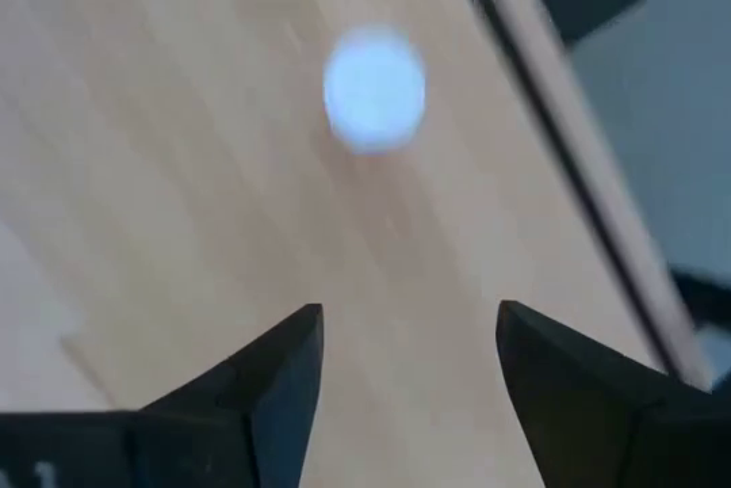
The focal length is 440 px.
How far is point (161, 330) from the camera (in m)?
0.18
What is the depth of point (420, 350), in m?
0.19
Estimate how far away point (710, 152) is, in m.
0.92
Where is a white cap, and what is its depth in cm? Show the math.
Position in the image: (372, 72)
Endpoints: (324, 90), (424, 90)
Apparent size = 424 - 324 = 100 px
Physical size: about 2.5 cm
Depth = focal length * physical size / apparent size = 440 * 2.5 / 100 = 11.0 cm
